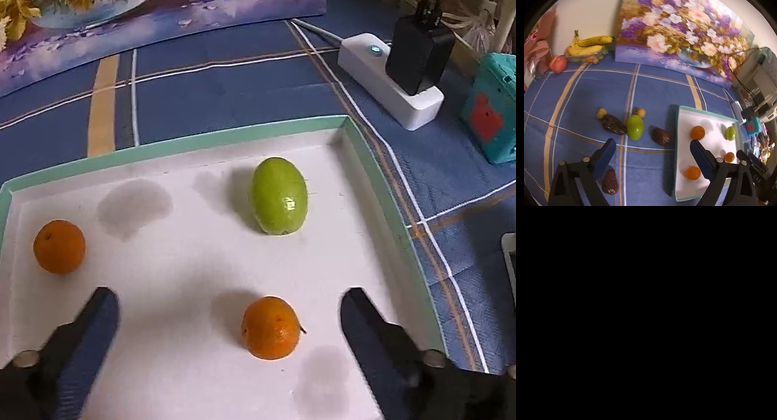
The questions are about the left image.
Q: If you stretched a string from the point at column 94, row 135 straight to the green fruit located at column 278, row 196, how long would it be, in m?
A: Straight line: 0.179 m.
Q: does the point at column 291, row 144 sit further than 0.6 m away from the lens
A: nope
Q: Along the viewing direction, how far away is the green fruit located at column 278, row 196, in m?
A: It's 0.200 m away.
